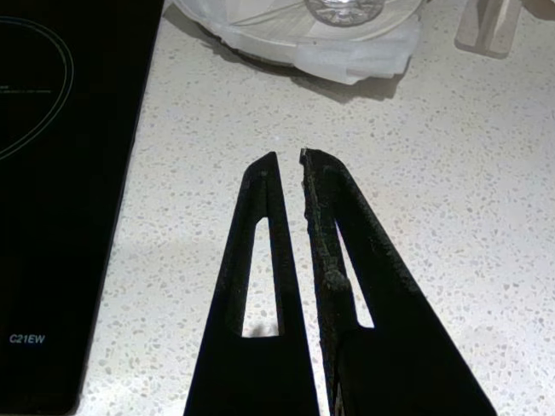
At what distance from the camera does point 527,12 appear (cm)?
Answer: 48.1 centimetres
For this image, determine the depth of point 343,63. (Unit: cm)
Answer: 39.3 centimetres
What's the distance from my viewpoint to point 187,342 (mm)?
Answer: 317 millimetres
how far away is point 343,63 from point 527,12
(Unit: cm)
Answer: 20.5 centimetres
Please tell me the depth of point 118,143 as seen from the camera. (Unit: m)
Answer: 0.399 metres
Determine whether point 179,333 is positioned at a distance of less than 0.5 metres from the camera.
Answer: Yes
